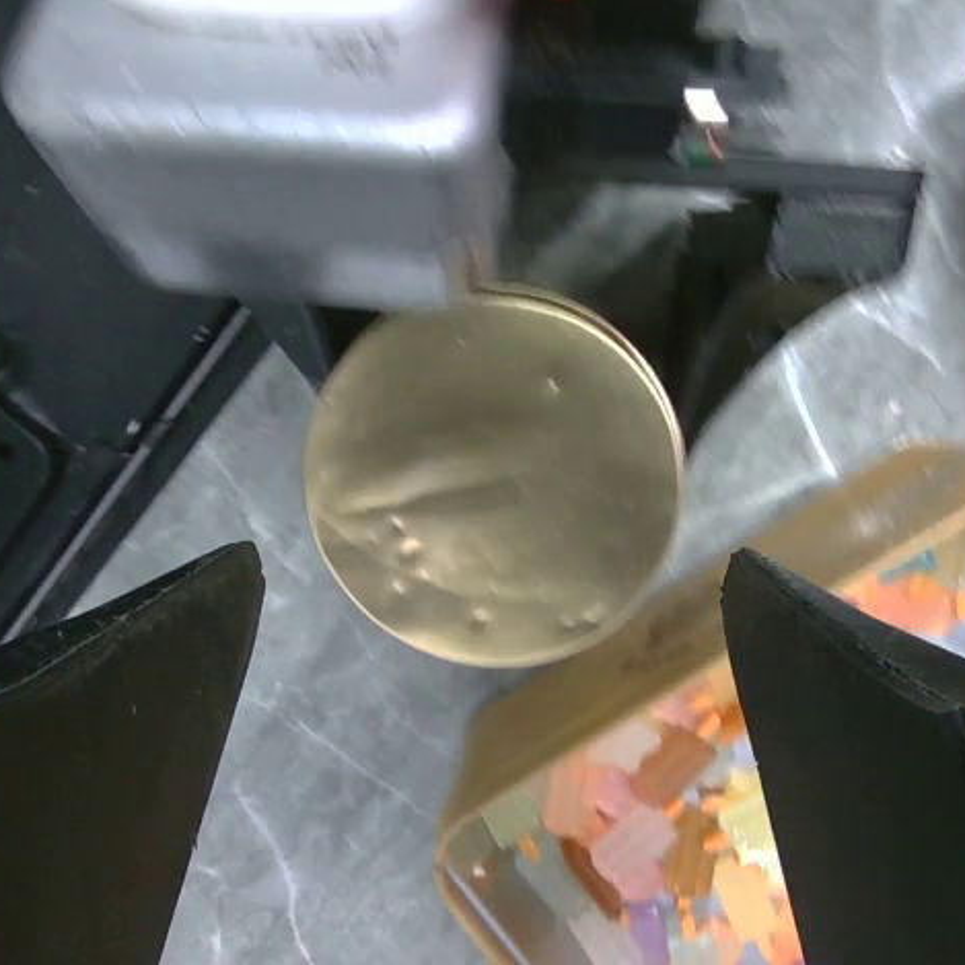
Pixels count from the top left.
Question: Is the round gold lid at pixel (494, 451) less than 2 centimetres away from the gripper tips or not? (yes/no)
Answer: No

